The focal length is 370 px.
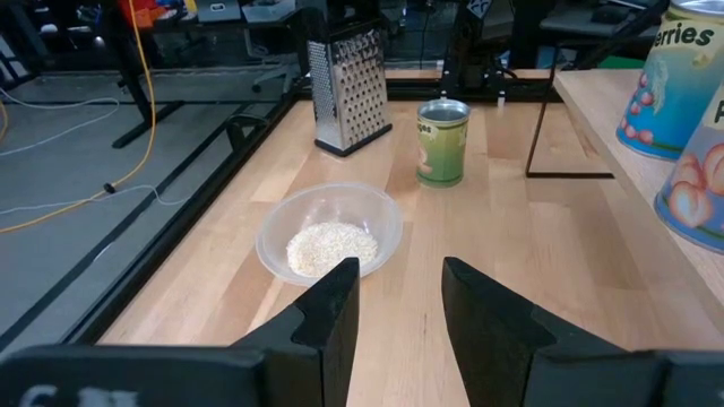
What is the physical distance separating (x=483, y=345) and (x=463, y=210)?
1.321 feet

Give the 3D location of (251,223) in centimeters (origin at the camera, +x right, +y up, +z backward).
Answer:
(-15.0, -2.1, -48.1)

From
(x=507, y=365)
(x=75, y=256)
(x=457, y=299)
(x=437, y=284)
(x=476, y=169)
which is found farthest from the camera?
(x=75, y=256)

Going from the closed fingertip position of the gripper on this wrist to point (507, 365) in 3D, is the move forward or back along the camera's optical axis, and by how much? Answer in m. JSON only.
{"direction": "back", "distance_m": 0.043}

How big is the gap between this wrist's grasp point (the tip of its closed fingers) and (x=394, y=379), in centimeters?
23.4

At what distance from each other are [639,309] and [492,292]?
350mm

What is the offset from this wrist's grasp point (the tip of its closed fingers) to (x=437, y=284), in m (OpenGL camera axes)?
(0.064, -0.061, -0.270)

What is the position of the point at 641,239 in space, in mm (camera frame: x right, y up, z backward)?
(307, -35, -402)

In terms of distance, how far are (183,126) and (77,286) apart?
155.9 centimetres

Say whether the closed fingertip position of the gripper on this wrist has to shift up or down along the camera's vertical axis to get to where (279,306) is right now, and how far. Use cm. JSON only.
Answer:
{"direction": "down", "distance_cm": 8.3}

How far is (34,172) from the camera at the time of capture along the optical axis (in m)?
2.430

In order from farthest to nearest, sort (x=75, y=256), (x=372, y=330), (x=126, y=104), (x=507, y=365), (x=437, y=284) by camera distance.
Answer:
1. (x=126, y=104)
2. (x=75, y=256)
3. (x=437, y=284)
4. (x=372, y=330)
5. (x=507, y=365)

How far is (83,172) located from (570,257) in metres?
2.886

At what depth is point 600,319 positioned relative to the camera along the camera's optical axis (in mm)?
332

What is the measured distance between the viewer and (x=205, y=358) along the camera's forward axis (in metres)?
0.035

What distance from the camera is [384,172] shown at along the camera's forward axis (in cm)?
54.8

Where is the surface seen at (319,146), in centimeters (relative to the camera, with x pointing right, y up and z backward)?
(-7.8, 10.3, -62.0)

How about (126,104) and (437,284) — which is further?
(126,104)

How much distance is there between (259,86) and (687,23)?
11.057 ft

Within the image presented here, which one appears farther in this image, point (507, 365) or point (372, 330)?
point (372, 330)

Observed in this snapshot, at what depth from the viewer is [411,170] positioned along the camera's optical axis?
1.795 ft

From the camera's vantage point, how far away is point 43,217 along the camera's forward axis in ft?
6.660

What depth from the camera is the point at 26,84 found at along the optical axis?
12.645ft

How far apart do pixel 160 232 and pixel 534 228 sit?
457 millimetres

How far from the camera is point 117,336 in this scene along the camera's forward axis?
361 millimetres

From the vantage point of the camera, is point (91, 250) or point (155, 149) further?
point (155, 149)

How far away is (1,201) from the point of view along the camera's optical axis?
7.188 feet
